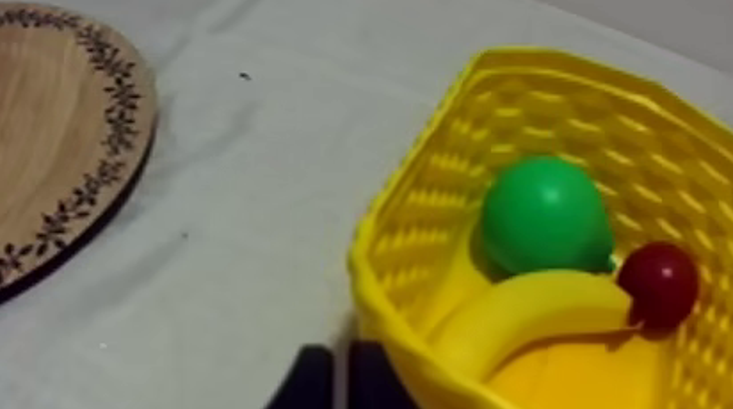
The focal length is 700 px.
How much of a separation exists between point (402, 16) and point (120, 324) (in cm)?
35.7

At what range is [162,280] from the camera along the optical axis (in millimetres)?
332

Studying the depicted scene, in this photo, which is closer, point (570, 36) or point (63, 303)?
point (63, 303)

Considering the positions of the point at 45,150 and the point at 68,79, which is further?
the point at 68,79

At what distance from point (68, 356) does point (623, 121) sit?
0.991ft

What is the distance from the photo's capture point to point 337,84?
471mm

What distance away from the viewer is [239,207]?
37.4 cm

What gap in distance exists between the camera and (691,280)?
0.333 meters

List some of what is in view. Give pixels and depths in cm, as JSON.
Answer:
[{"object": "small red fruit", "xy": [660, 283], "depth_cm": 33.3}, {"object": "green pear", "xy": [547, 214], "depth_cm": 33.5}, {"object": "banana", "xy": [536, 317], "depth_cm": 31.8}]

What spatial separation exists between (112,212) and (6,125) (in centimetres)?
10.8

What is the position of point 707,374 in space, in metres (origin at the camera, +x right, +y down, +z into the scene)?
(0.163, 0.081, 0.295)

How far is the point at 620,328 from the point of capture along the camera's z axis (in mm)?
341

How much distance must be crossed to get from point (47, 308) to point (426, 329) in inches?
7.23

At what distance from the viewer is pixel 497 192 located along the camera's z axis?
1.137 feet

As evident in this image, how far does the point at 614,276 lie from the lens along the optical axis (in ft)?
1.211

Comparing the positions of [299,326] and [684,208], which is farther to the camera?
[684,208]

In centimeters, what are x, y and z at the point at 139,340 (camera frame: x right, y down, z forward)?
(-10.5, 6.3, 30.5)

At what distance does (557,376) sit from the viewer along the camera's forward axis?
1.065 feet
